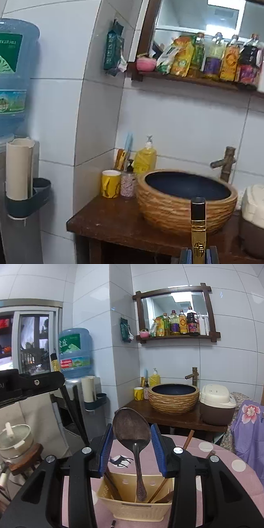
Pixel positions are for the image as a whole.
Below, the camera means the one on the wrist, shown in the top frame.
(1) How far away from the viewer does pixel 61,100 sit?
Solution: 87.6 cm
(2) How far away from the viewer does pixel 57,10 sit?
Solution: 86.0 cm
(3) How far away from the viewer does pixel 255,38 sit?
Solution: 95.9 cm
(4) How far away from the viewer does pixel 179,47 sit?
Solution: 106.4 cm
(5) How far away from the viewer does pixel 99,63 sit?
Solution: 92.7 cm
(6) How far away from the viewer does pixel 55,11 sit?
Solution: 86.3 cm
